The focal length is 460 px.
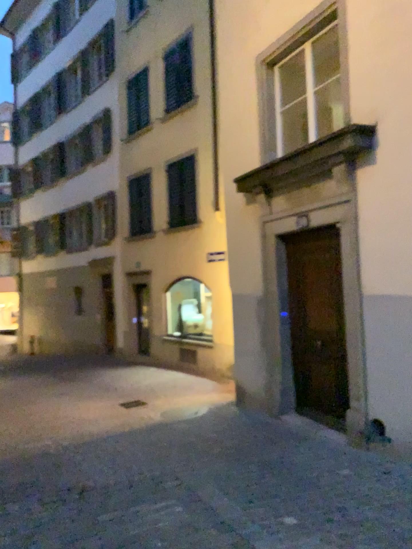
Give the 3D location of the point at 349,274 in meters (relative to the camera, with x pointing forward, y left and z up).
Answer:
(4.69, -1.47, -0.06)

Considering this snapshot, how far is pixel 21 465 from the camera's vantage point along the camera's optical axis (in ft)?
15.0

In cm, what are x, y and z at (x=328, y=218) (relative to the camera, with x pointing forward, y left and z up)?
(496, -133, 54)

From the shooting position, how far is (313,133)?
4.97 m

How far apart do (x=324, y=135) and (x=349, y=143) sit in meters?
0.62

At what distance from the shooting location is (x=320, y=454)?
14.2ft

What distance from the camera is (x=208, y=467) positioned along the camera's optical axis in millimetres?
4195

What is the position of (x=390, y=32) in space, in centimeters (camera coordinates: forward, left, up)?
(413, -166, 212)

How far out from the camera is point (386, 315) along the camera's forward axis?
4.24 metres

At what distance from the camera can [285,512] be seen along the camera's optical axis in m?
3.21

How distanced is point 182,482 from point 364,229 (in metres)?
2.85

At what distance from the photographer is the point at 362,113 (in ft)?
14.7

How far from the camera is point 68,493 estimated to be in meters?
3.81

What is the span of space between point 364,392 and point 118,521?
2.60 metres

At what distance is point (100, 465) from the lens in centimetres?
443

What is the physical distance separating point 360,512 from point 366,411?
147 cm
